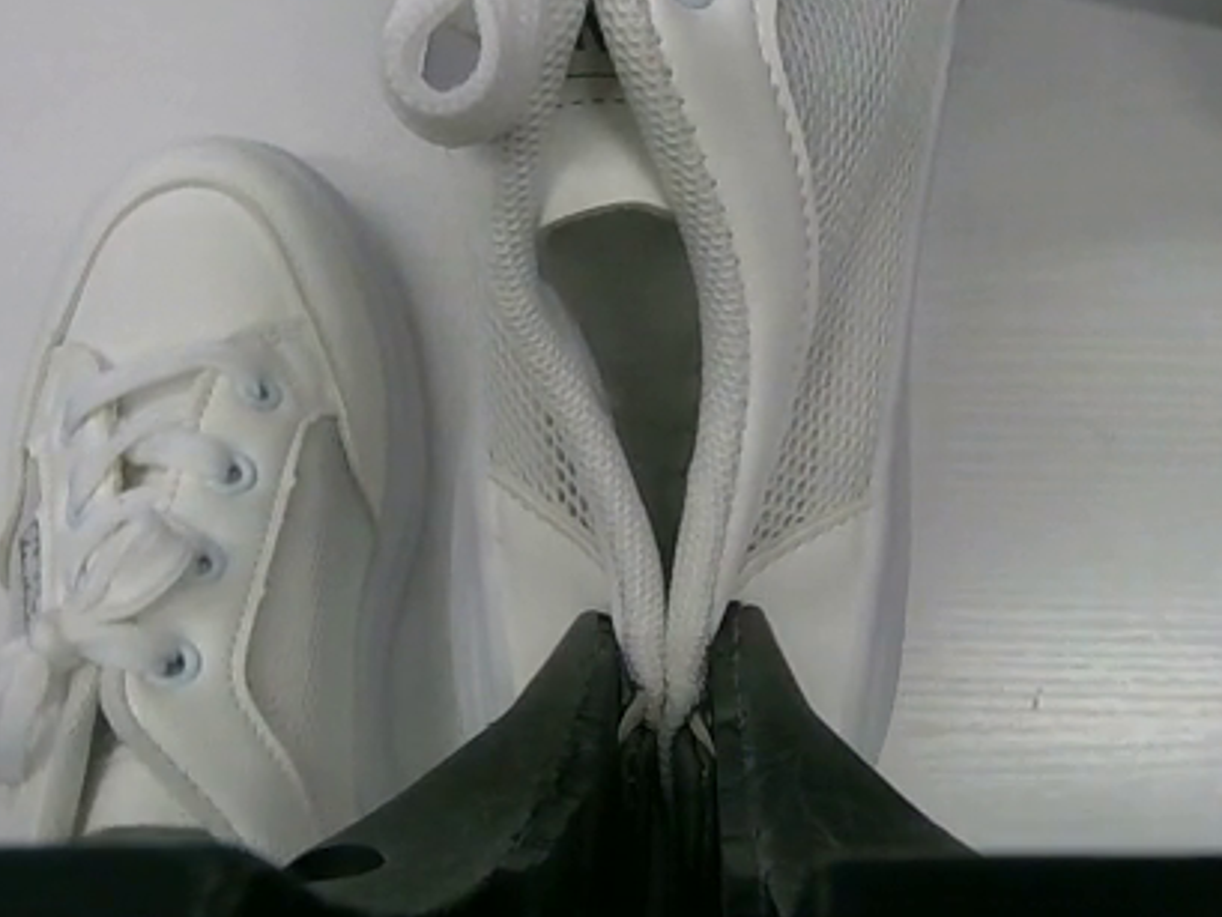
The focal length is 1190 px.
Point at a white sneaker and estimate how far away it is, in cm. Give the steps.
Location: (222, 431)
Edge pixels: (18, 473), (412, 523)
Size in the image = √((412 - 18)² + (523 - 473)²) = 397 px
Real size ≈ 8.0 cm
Depth = focal length · real size / size in the image = 1190 · 8.0 / 397 = 24.0 cm
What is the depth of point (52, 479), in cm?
23.1
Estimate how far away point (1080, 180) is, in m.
0.301
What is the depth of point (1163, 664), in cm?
27.1
